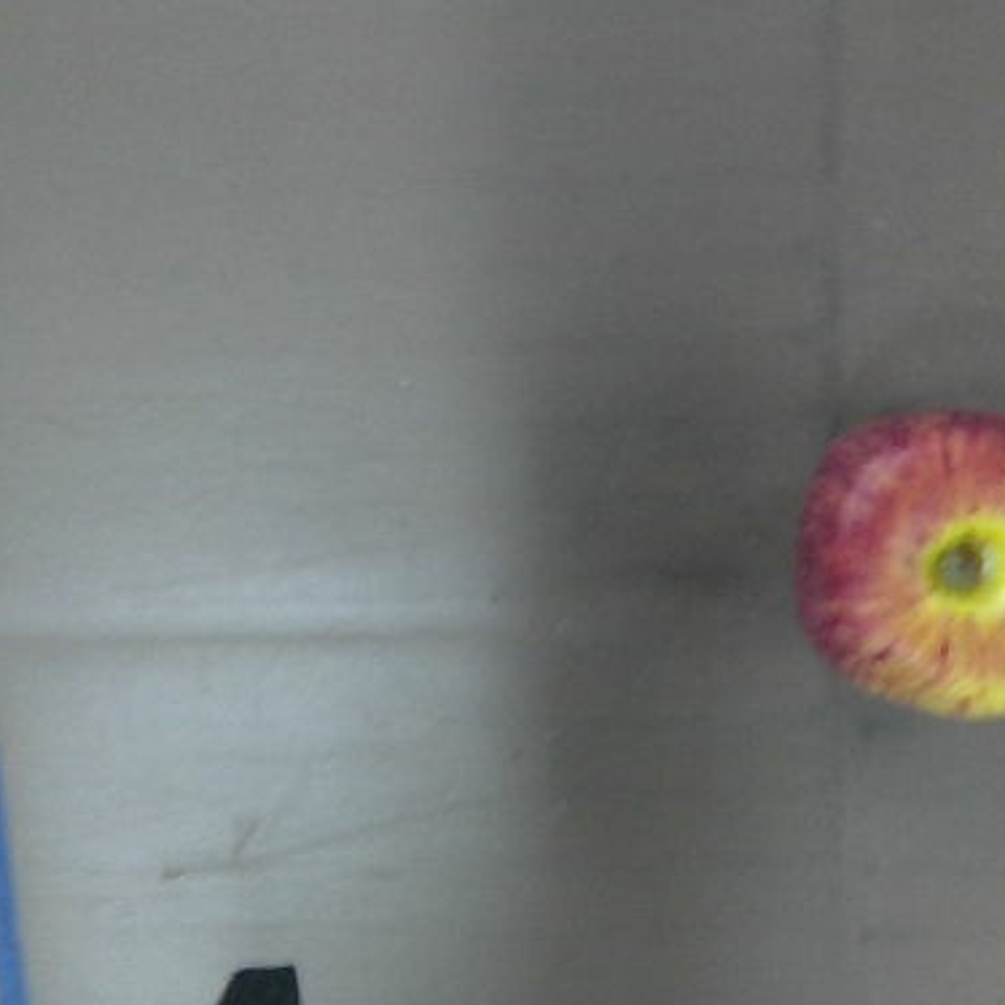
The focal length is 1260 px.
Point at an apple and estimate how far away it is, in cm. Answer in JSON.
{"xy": [949, 544], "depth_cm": 26.9}
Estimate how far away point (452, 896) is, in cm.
34.0
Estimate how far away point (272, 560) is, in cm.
32.4
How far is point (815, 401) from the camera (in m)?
0.307
